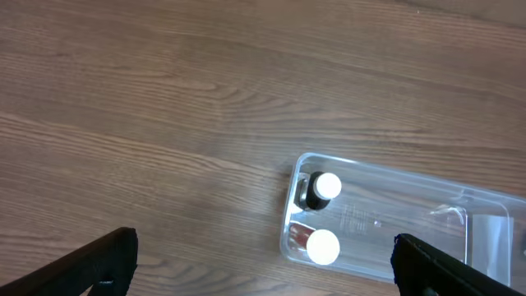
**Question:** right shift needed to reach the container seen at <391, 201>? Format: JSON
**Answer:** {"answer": true}

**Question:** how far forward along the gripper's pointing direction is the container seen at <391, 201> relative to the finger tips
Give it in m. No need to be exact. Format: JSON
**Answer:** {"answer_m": 0.28}

